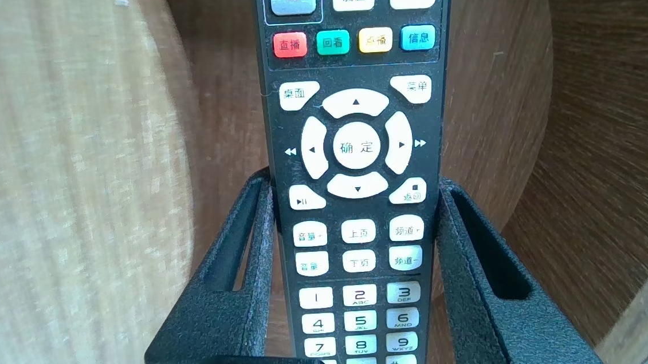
**Question:** Relative to the camera, is the point at column 232, row 226 nearer than the point at column 57, row 359?
A. No B. Yes
**Answer:** B. Yes

**Question:** Please determine how far apart the point at column 57, row 359 and the point at column 479, row 317 are.
A. 20.4 cm B. 30.2 cm
**Answer:** A. 20.4 cm

**Question:** am i right that the point at column 479, row 317 is further from camera than the point at column 290, row 254
A. No B. Yes
**Answer:** A. No

**Question:** How far from the camera would you say the point at column 38, row 185 is?
A. 7.2 cm B. 13.7 cm C. 26.1 cm D. 49.7 cm
**Answer:** B. 13.7 cm

**Question:** Estimate the real-world distance between the point at column 367, row 285 and the point at column 38, row 185.
A. 29.4 cm B. 12.5 cm C. 19.2 cm D. 45.0 cm
**Answer:** B. 12.5 cm

**Question:** What distance is the point at column 367, row 285 from the camera at?
A. 11.3 cm B. 2.5 cm C. 5.3 cm
**Answer:** A. 11.3 cm

